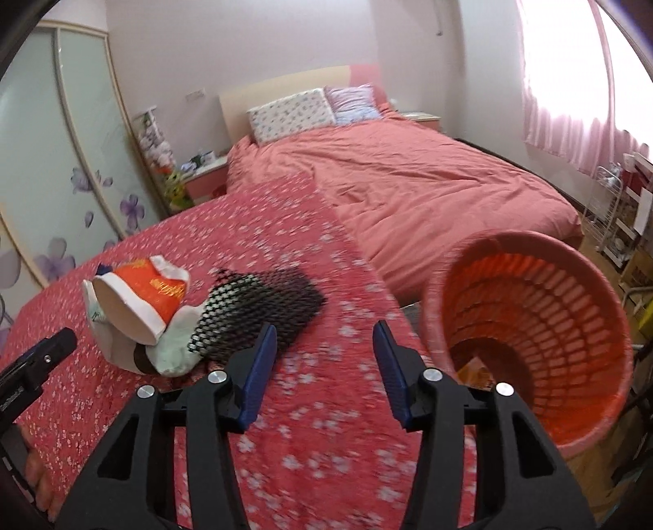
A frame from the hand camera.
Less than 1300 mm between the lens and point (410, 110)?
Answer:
nope
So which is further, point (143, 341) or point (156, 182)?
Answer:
point (156, 182)
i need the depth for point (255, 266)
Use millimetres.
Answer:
278
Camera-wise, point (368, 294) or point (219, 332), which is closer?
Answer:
point (219, 332)
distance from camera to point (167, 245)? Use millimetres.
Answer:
364
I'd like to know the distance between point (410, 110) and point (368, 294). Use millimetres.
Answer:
2754
